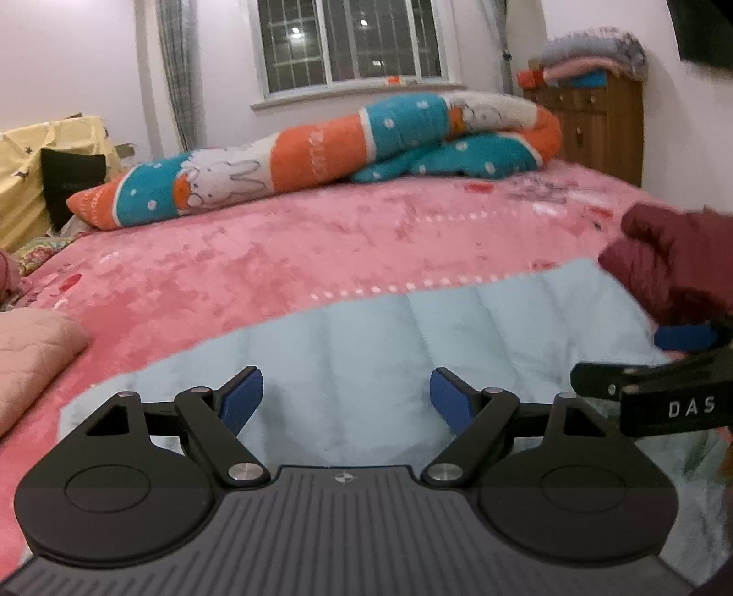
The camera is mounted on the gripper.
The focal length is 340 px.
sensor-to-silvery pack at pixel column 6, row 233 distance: not in the image
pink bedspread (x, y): column 283, row 256
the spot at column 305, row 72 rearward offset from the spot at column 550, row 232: 62.5 in
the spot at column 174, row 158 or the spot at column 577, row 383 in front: the spot at column 577, row 383
